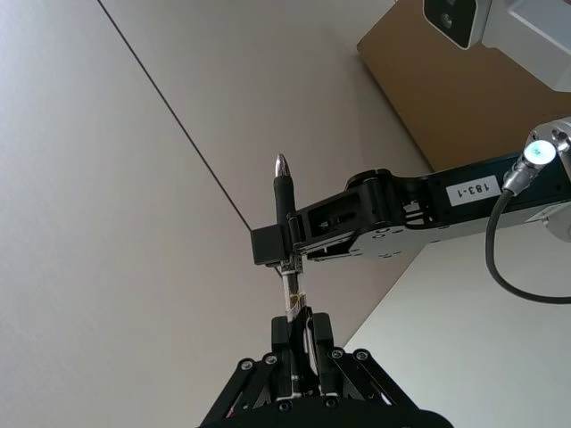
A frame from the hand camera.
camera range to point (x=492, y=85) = 712 mm
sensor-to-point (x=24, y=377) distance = 369 mm
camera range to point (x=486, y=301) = 494 mm
